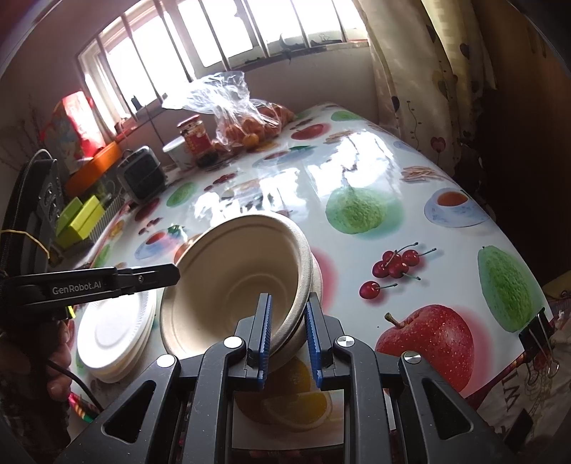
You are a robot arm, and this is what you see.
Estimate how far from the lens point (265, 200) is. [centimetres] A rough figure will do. 32 cm.
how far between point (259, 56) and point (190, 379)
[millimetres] 851 mm.
